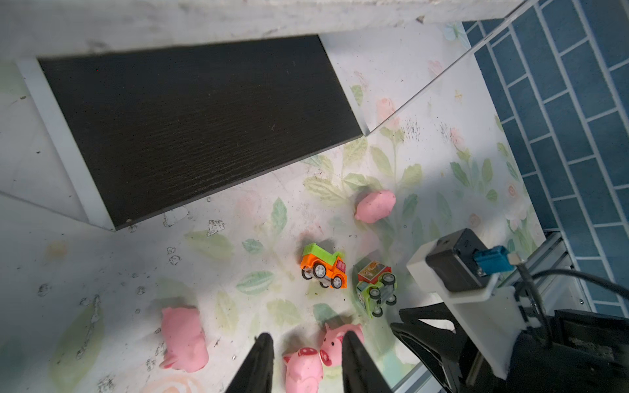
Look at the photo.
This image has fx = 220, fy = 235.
With 4 centimeters more along my pointing direction, would I still be short of the toy truck at pixel (322, 265)? Reply YES or NO.
YES
For alignment with the toy truck at pixel (322, 265), is a left correction of the hand required? Reply YES or NO.
NO
